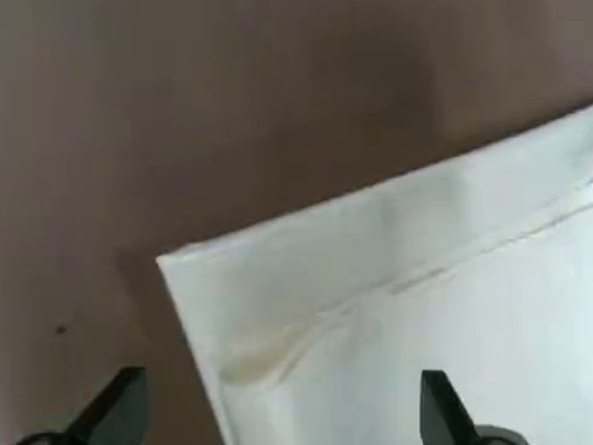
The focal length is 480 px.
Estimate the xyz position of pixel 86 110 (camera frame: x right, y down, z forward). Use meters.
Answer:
(-0.101, -0.053, 0.230)

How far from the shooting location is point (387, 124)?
265mm

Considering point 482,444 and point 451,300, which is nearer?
point 482,444

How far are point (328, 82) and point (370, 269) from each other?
0.340ft

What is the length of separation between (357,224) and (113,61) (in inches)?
5.81

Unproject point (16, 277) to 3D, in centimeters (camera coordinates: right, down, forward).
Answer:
(-12.9, 2.5, 22.2)

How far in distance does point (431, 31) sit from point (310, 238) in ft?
0.458

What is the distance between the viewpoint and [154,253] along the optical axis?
23.6 centimetres

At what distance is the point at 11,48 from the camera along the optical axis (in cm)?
22.4

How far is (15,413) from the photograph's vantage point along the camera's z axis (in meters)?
0.221

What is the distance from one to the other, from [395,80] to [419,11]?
0.044 meters

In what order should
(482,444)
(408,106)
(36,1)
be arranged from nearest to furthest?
1. (482,444)
2. (36,1)
3. (408,106)

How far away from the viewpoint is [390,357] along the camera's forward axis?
0.855 feet

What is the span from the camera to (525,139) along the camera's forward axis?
279mm

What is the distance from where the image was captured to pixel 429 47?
0.888 ft

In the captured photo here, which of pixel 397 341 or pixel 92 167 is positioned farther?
pixel 397 341

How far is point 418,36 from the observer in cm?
26.9

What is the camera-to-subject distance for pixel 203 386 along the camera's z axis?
0.240 meters

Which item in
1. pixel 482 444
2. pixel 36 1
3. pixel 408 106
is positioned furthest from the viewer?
pixel 408 106

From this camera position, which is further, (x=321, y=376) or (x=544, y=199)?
(x=544, y=199)

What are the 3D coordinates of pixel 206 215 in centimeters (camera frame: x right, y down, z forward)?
(-4.5, -0.4, 24.2)

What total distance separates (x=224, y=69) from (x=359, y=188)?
9.4 cm
